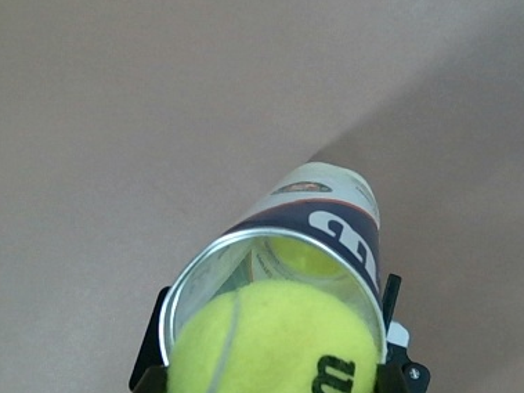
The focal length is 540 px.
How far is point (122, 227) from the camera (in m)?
0.403
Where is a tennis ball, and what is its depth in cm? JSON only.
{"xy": [273, 364], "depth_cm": 13.1}
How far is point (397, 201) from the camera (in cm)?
37.5
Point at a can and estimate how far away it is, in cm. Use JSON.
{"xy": [310, 233], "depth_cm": 19.5}
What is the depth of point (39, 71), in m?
0.388
